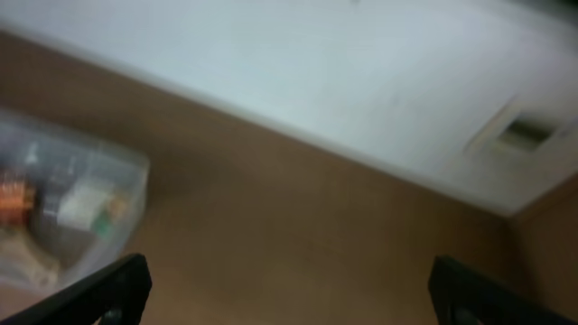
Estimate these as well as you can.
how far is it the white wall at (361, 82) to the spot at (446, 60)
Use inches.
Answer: 6.0
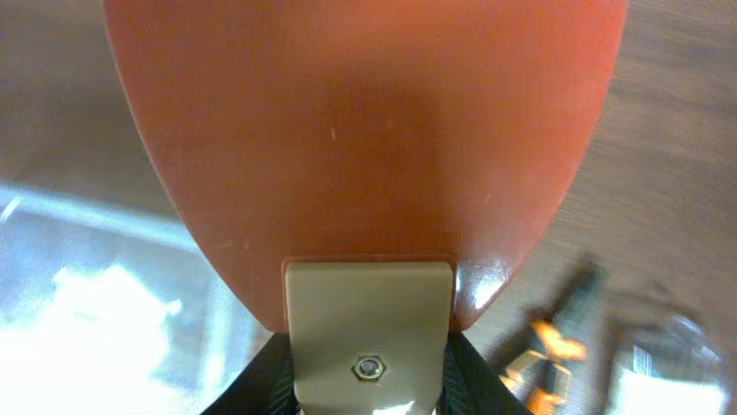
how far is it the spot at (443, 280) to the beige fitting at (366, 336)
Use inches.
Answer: 0.8
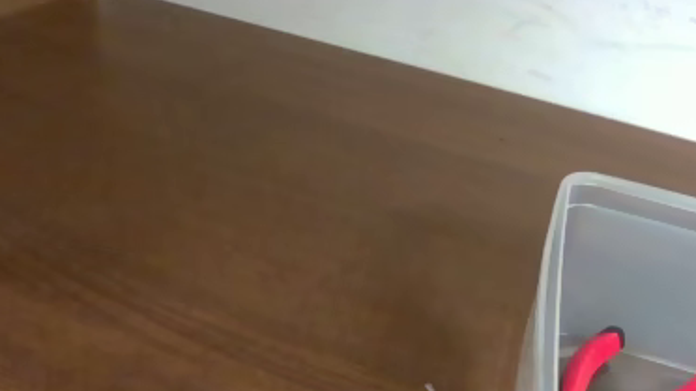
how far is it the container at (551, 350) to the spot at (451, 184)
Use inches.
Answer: 10.6
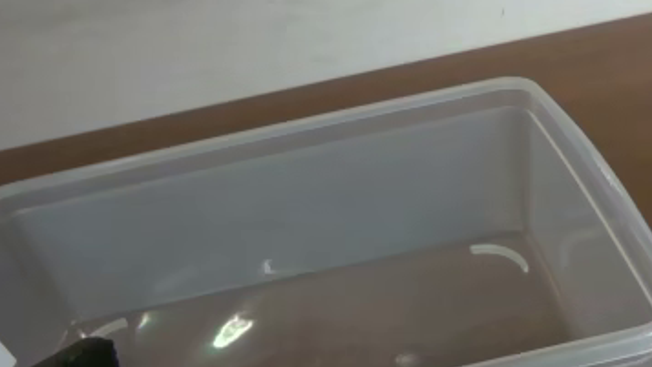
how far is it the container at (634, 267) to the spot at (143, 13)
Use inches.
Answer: 21.0
